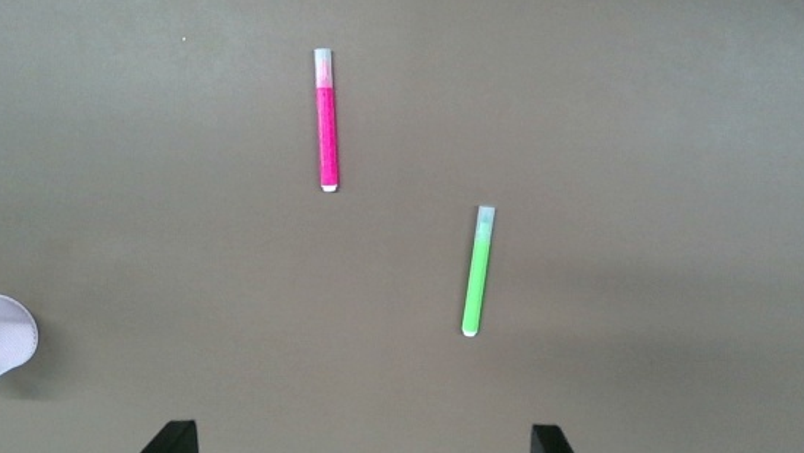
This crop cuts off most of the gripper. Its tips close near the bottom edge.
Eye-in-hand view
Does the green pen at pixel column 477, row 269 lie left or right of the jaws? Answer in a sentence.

With the gripper as reference, the green pen at pixel column 477, row 269 sits to the right.

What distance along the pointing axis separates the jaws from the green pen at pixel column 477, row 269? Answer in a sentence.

The approach depth from the fingertips to the green pen at pixel column 477, row 269 is about 39.4 cm.

